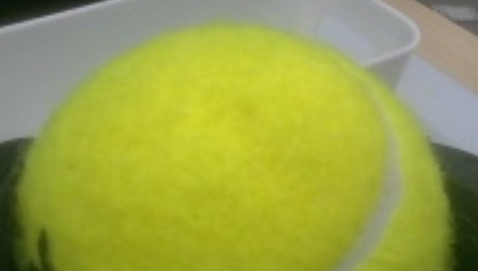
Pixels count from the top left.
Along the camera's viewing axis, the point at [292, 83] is 76 mm out.
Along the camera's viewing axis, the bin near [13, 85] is 245 mm out.
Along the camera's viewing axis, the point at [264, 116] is 72 mm out.
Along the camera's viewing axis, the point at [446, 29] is 496 mm out.
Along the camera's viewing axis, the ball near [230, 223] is 64 mm out.
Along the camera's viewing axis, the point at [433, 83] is 394 mm out.
